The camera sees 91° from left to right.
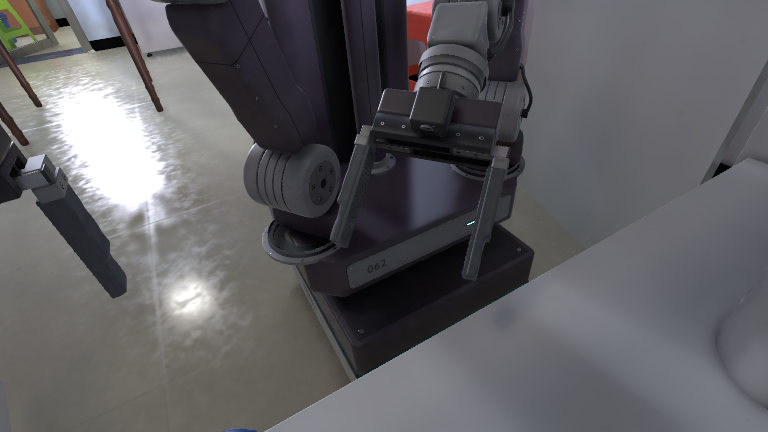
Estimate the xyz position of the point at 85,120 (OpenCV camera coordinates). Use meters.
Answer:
(-1.639, -0.525, 2.066)

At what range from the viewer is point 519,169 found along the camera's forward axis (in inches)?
27.86

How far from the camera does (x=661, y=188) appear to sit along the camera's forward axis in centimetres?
69.1

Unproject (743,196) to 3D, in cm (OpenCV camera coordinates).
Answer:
(46.1, -2.5, 48.3)

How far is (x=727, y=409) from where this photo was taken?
0.943 feet

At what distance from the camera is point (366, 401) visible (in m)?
0.311

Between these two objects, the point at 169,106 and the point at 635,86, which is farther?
the point at 169,106

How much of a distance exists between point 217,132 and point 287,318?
124.5 cm

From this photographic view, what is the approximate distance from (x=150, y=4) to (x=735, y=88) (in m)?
3.525

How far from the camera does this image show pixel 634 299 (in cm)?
37.1

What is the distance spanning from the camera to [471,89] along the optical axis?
345 millimetres

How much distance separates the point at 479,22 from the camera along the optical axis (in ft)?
1.139

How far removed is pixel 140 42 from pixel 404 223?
10.881 ft

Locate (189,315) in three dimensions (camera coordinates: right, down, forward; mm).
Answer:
(-497, 254, 961)

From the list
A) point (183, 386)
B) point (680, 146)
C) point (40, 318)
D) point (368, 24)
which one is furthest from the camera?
point (40, 318)

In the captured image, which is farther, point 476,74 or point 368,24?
point 368,24

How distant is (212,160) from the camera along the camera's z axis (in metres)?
1.604

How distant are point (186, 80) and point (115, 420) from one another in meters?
2.315

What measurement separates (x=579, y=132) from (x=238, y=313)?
0.935m

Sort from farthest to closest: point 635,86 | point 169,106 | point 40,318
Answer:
1. point 169,106
2. point 40,318
3. point 635,86

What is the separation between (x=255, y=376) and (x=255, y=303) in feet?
0.681

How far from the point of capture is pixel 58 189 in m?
0.247
